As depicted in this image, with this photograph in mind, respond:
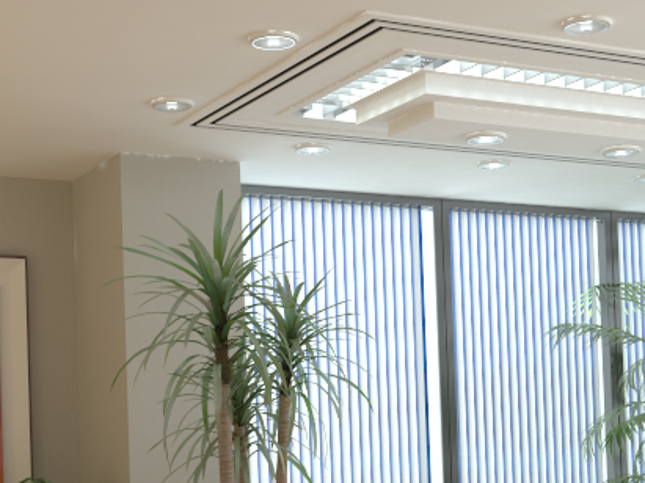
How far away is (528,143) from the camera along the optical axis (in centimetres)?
779

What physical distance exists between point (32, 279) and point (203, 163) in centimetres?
140

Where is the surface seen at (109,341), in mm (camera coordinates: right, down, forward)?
(-1327, 625, 8658)

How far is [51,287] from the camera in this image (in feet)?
30.2

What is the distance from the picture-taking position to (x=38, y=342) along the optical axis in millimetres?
9094

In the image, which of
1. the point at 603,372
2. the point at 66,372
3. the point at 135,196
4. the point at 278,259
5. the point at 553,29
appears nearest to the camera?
the point at 553,29

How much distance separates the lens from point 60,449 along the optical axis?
9.04 meters

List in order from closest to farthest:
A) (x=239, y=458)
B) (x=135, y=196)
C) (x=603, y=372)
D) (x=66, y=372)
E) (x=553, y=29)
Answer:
(x=239, y=458) < (x=553, y=29) < (x=135, y=196) < (x=66, y=372) < (x=603, y=372)

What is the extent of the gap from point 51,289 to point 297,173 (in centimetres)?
179

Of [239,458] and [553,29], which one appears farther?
[553,29]

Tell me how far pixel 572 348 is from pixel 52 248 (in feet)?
13.7

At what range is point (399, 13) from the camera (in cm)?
607

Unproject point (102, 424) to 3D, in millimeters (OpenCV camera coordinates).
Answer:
(-1387, 1155, 8721)

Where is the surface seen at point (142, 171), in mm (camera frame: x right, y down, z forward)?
(-1098, -414, 8608)

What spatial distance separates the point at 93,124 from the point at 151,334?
137 cm

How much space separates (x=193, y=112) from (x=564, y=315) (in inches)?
173

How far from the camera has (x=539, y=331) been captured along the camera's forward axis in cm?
1079

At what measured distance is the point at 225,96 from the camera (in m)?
7.32

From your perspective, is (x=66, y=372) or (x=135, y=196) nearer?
(x=135, y=196)

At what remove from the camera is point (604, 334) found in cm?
1102

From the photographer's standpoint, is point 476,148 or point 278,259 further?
point 278,259

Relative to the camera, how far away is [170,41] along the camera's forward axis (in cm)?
639

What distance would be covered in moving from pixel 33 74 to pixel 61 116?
0.83m
